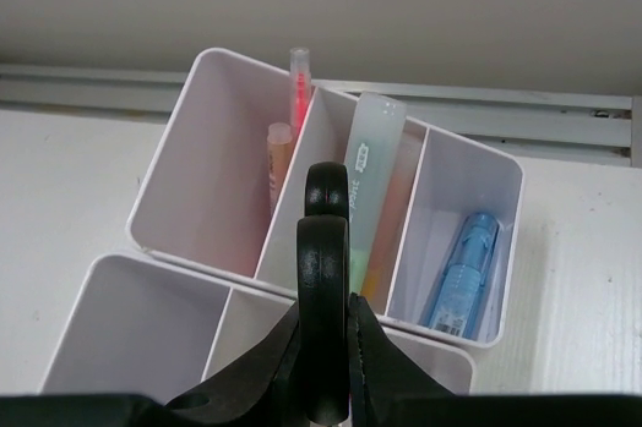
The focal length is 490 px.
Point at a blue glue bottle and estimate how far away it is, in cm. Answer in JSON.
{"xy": [452, 315], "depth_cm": 26.8}
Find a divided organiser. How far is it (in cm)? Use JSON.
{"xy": [202, 218], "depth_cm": 22.0}
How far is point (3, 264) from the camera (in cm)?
35.7
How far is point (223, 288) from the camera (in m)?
0.192
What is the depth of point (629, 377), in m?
0.256
